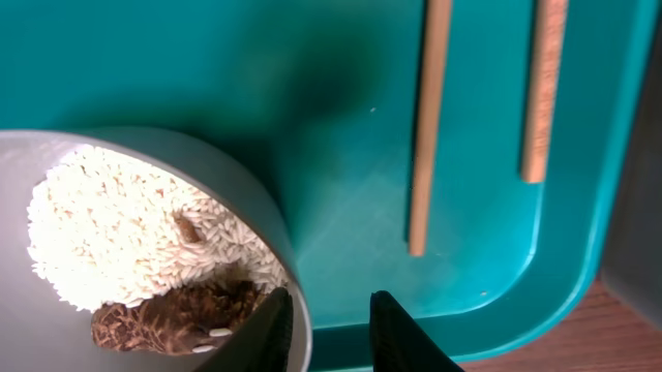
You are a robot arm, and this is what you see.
Question: Tell the distance of the fingers tips to the grey bowl @ column 47, row 344.
(A) 19 inches (B) 7 inches (C) 12 inches (D) 5 inches
Answer: (D) 5 inches

